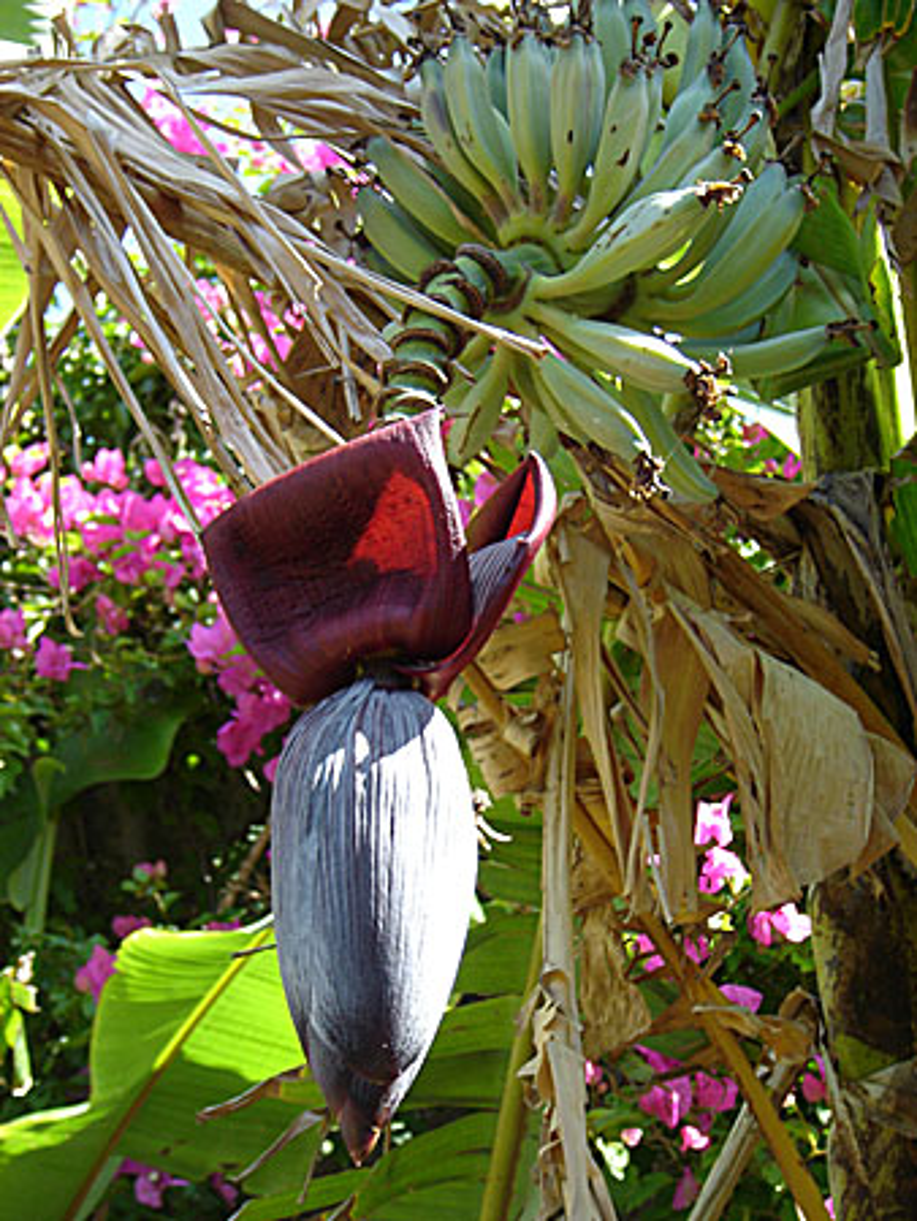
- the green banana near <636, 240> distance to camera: 1.2 m
